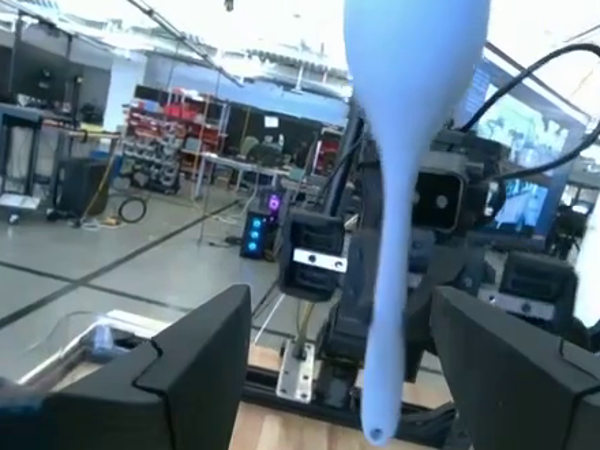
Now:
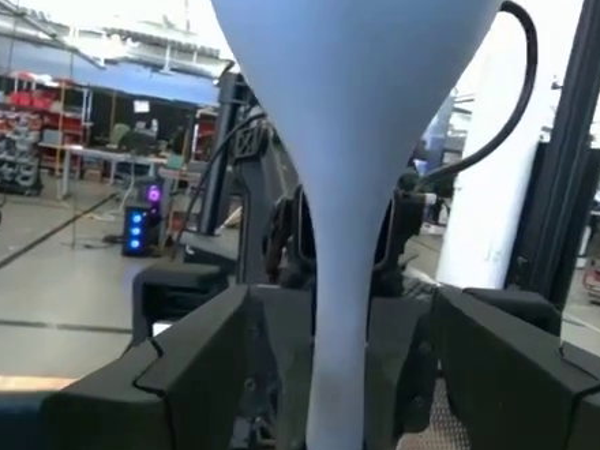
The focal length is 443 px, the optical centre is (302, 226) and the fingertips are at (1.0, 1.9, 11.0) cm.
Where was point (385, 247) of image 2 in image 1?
[454, 218]
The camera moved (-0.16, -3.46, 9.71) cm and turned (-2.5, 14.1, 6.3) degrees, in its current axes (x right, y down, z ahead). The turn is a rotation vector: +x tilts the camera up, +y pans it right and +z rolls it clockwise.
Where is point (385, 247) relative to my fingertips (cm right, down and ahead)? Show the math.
Same point in image 1: (454, 218)
Lens distortion: small
With the camera's turn undone = (454, 218) rotated by (2.5, -14.1, -6.3) degrees = (337, 189)
Shift in y = 189 − 247 = -58 px
Pixels from centre = 189 − 226 = -37 px
Depth = (focal length × move down − pixels from centre × move ahead) / shift = (443 × (-3.46) − (-37) × 9.71) / (-58) = (-1532.78 − (-359.27)) / (-58) = -1173.51 / (-58) = 20.2 cm
Right of the camera = (x − centre x) × depth / focal length = (385 − 302) × 20.2 / 443 = 3.8 cm
Down from the camera = (y − centre y) × depth / focal length = (247 − 226) × 20.2 / 443 = 1.0 cm
Offset = (right, down, depth) − fingertips = (3.8, 1.0, 20.2) − (1.0, 1.9, 11.0) = (2.8, -0.9, 9.2) cm
Between the fingers? no
